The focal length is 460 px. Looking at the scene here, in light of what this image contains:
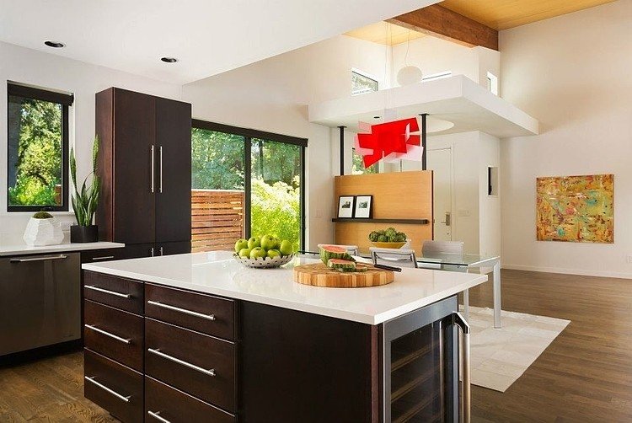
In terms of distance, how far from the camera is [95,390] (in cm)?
254

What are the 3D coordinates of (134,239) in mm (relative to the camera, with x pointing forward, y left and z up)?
(4410, 1749, -272)

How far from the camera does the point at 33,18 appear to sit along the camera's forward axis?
351cm

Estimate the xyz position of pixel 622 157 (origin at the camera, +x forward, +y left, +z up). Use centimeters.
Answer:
(780, -522, 91)

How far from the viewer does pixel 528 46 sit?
8672 millimetres

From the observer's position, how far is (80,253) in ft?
12.7

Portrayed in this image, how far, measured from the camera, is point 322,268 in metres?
2.12

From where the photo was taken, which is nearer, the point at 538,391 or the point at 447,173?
the point at 538,391

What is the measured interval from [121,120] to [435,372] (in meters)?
3.78

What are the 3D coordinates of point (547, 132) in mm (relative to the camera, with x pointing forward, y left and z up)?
(8523, -4305, 1466)

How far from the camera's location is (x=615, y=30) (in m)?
7.78

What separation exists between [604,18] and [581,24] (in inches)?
14.1

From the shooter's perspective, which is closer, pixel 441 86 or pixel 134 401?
pixel 134 401

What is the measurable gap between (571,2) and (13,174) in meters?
8.53

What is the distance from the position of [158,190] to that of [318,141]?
3508 mm

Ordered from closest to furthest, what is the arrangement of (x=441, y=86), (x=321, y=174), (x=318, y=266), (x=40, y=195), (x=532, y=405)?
(x=318, y=266)
(x=532, y=405)
(x=40, y=195)
(x=441, y=86)
(x=321, y=174)

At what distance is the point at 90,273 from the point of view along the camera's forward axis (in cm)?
258

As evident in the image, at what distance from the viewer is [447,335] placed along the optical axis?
185 centimetres

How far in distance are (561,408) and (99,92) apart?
187 inches

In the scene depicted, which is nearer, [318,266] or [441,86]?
[318,266]

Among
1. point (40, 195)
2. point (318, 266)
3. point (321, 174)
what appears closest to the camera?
point (318, 266)

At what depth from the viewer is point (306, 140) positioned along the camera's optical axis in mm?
7355

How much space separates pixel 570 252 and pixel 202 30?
7528mm
